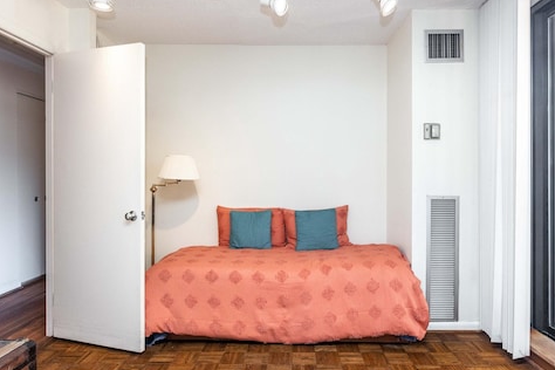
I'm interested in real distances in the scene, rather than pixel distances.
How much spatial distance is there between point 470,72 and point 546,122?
2.28ft

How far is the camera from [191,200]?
3971 millimetres

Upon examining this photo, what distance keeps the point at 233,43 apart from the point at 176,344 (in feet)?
9.16

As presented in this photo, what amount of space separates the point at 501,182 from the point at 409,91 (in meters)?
1.01

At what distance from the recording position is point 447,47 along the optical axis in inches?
119

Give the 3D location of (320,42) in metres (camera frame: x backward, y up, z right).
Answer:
(-3.79, 1.42, 0.43)

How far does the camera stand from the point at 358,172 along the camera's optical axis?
3907 mm

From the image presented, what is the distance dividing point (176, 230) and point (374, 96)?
2.43 m

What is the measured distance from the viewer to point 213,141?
13.0 feet

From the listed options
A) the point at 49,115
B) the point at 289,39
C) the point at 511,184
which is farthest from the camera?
the point at 289,39

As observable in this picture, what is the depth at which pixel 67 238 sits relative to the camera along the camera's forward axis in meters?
2.96

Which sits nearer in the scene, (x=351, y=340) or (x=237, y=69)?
(x=351, y=340)

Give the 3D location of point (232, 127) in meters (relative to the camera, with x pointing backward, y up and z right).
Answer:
(-3.95, 0.60, -0.46)

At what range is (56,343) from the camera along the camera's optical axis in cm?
299

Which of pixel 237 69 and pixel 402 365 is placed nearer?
pixel 402 365

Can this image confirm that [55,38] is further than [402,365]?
Yes

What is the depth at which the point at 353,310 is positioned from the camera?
9.28 feet

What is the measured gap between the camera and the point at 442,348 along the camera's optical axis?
2.79 metres

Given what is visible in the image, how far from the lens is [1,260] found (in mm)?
4130

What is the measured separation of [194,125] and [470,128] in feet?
8.46

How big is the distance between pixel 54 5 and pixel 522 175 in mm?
3600

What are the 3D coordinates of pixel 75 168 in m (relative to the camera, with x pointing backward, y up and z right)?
(-2.92, 0.13, -1.49)

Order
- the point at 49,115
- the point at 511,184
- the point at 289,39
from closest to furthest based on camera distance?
1. the point at 511,184
2. the point at 49,115
3. the point at 289,39
